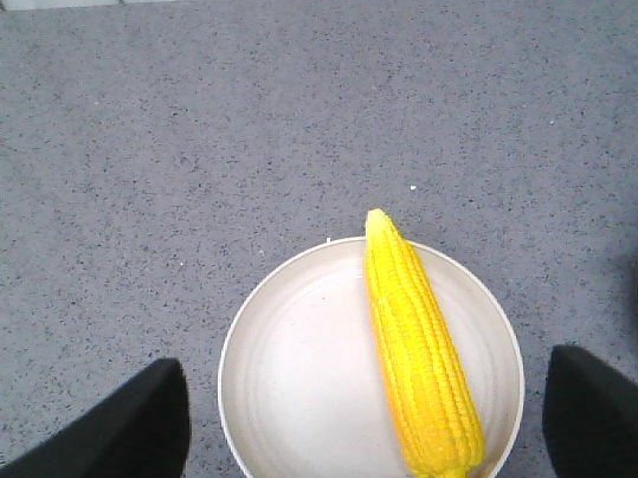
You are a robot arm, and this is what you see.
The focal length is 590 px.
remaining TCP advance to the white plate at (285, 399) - 22cm
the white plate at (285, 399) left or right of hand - left
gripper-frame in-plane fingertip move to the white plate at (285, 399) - 5cm left, 17cm down
